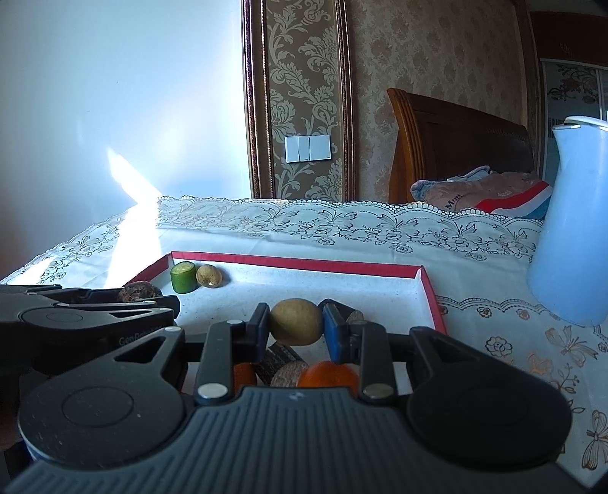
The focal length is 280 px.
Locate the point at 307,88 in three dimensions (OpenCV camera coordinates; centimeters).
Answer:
(4.5, -52.1, 87.5)

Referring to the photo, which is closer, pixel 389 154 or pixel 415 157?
pixel 415 157

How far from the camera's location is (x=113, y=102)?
693mm

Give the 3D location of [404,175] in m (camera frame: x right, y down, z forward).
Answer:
(0.463, -0.275, 1.120)

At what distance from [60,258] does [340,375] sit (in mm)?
556

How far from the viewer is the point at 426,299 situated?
249mm

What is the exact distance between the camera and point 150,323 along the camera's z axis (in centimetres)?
12.7

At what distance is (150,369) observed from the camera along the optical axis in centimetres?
5.9

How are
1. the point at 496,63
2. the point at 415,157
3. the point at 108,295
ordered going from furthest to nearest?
the point at 496,63 > the point at 415,157 > the point at 108,295

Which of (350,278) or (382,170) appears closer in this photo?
(350,278)

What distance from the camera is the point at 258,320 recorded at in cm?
11.5

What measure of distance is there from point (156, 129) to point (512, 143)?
220.4 cm

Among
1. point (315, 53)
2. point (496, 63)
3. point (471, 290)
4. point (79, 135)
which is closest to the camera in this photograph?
point (471, 290)

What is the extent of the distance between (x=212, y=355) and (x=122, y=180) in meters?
0.934

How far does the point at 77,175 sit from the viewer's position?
72.3cm

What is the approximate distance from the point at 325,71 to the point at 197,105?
461mm

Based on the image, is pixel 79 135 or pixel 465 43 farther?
pixel 465 43

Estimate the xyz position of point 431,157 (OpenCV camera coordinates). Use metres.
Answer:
(0.604, -0.368, 1.110)

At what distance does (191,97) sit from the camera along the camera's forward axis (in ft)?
2.550

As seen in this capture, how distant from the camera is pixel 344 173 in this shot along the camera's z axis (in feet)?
3.432

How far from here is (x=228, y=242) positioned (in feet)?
1.471

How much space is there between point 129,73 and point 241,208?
62.3 centimetres

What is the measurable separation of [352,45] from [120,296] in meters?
1.156
